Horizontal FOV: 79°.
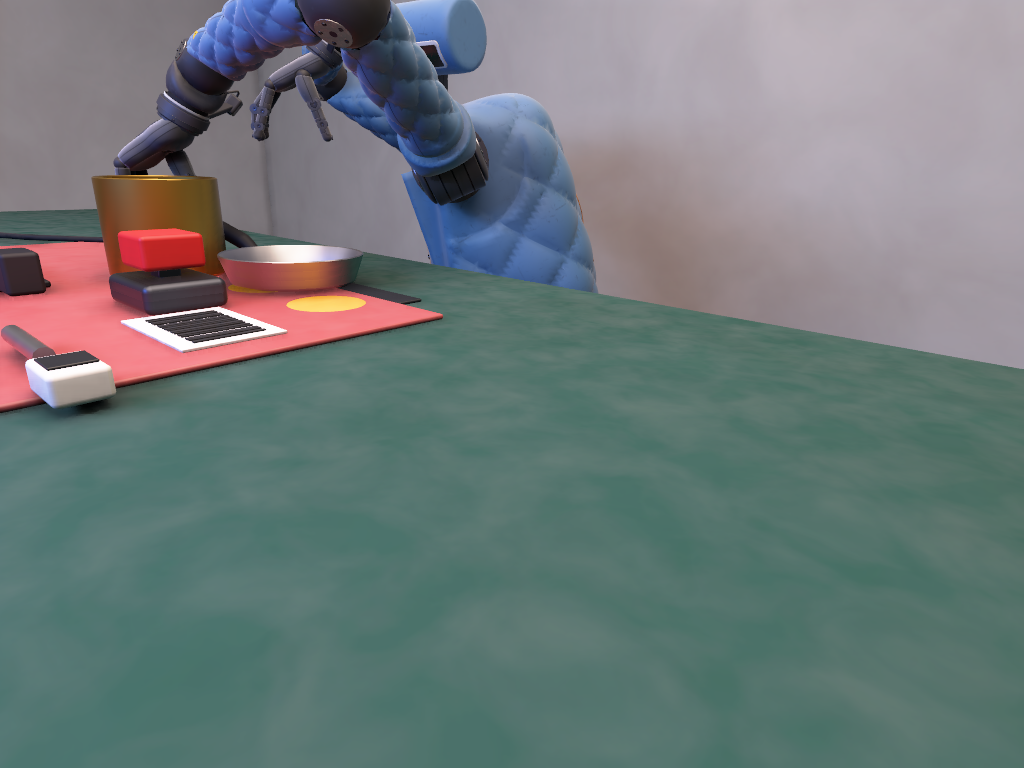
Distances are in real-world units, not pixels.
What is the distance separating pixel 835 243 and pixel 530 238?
1025 millimetres

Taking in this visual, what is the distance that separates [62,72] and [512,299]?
2.943 meters

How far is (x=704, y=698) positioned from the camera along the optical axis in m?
0.190

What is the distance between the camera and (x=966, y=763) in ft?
0.562

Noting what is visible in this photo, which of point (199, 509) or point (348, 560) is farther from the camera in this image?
point (199, 509)

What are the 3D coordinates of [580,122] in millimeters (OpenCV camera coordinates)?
(227, -866, 2062)

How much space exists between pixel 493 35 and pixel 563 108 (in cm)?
40.9

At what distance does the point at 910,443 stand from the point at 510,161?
788mm

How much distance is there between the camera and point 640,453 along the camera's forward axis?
1.156ft

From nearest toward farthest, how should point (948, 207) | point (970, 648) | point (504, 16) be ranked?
point (970, 648), point (948, 207), point (504, 16)

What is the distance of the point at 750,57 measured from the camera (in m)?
1.678

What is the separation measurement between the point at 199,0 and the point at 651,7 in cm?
231.9

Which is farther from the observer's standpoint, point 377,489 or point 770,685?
point 377,489

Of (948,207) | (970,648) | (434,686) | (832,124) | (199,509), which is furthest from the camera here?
(832,124)

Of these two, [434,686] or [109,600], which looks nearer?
[434,686]

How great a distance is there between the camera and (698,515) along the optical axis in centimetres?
29.1

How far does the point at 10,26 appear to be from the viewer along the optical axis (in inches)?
97.56

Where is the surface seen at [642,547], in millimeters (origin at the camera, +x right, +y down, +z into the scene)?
(56, 70, 265)

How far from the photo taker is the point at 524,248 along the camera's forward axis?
105.2cm

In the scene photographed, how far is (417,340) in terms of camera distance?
0.563 meters

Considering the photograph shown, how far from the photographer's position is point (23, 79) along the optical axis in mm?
2546

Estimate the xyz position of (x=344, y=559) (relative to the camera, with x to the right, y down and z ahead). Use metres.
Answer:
(-0.067, 0.071, 0.251)

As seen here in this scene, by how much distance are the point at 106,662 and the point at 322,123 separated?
1077mm
